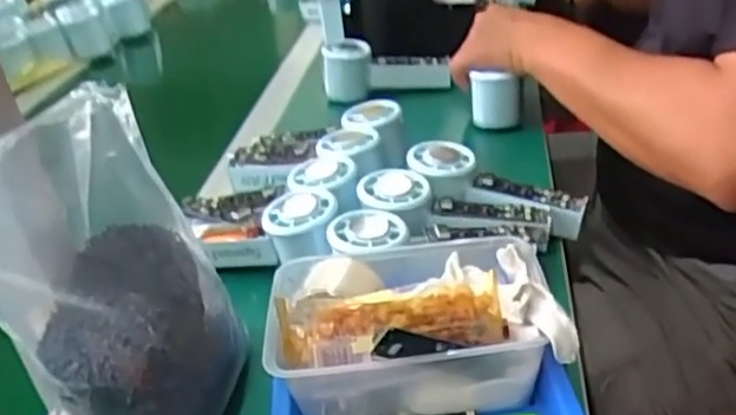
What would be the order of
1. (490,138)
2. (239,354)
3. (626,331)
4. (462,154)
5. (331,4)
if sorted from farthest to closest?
(331,4)
(490,138)
(626,331)
(462,154)
(239,354)

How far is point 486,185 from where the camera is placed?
60.0 centimetres

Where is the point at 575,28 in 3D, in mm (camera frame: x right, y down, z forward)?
(195, -167, 688)

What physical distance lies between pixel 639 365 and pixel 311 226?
366mm

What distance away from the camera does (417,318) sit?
41.5cm

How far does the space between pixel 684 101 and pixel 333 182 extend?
0.271 meters

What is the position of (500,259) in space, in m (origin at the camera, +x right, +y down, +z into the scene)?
(0.087, 0.034, 0.482)

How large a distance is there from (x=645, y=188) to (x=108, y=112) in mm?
577

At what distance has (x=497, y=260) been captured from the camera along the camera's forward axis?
48.3cm

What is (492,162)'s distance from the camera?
82.3 centimetres

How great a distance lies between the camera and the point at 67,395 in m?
0.388

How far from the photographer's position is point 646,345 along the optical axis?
0.693 metres

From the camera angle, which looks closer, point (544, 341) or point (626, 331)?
point (544, 341)

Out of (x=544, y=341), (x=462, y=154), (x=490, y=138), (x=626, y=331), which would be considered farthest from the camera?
(x=490, y=138)

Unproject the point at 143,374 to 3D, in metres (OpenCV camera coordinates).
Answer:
(-0.117, 0.088, 0.399)

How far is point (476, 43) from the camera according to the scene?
2.526 feet

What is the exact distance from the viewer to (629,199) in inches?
31.63

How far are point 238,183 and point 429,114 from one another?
0.307m

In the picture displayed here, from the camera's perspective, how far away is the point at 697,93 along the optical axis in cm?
52.3

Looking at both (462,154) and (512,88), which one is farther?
(512,88)

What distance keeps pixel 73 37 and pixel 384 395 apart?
0.910 m

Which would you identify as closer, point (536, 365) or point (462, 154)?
point (536, 365)

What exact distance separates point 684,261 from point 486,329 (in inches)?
15.57
